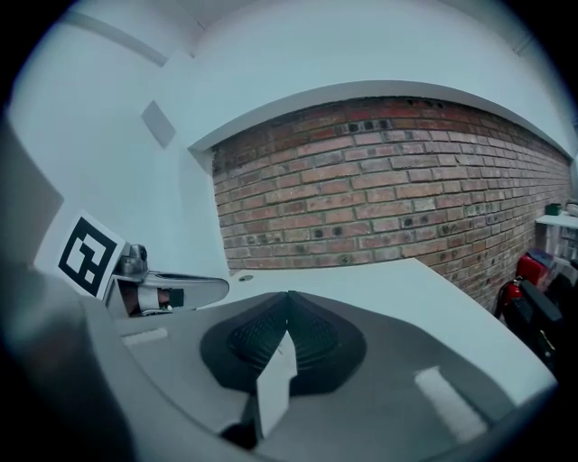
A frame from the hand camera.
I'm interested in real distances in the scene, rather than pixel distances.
**Question:** how far away is the point at x=230, y=223 from the point at x=181, y=214
A rough figure will do. Spell it out.
**Answer:** Twenty-four centimetres

**Question:** How far from the camera would you say the point at x=307, y=165 is? A rough figure will do. Spell it out.
**Answer:** Fifty-three centimetres

**Question:** Pick the nearer of the point at x=347, y=162 and the point at x=282, y=169.
**Answer:** The point at x=347, y=162

